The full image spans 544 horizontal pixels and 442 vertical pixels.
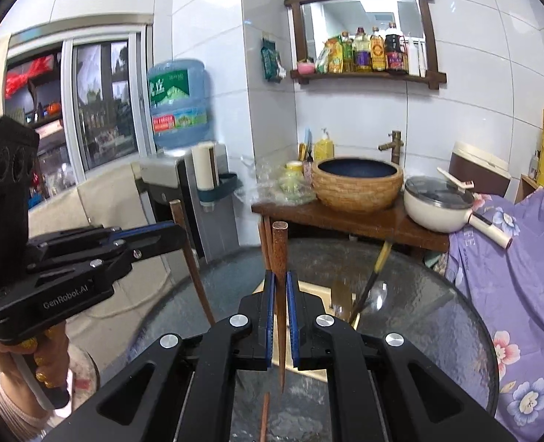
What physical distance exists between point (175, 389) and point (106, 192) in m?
1.090

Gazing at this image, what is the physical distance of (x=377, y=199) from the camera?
74.3 cm

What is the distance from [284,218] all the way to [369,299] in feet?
2.217

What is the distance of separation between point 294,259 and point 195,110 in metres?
0.707

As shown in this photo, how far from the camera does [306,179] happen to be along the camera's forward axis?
39.16 inches

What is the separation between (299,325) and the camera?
0.083m

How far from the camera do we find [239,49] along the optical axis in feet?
2.381

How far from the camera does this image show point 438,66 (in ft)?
2.097

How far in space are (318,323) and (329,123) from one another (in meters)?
1.177

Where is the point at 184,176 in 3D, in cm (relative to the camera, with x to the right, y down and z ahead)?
(-34.3, -17.2, 83.1)

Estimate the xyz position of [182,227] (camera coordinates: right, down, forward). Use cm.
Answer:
(-6.2, 0.5, 14.9)

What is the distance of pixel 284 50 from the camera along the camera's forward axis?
0.925m

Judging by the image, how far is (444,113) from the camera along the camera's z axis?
737 mm

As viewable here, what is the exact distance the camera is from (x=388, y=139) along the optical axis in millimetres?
955

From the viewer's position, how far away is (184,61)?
69.5 cm

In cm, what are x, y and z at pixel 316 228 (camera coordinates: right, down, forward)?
(20.2, 3.3, 101.1)

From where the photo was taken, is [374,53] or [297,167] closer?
[374,53]

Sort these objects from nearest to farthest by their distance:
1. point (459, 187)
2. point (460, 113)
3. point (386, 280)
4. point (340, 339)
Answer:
point (340, 339) < point (386, 280) < point (459, 187) < point (460, 113)

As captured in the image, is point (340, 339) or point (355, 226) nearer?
point (340, 339)

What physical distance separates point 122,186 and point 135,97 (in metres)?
0.453

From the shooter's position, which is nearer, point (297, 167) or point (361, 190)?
point (361, 190)

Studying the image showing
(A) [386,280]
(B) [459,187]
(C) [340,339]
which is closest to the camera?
(C) [340,339]

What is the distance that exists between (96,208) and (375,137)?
1372 mm
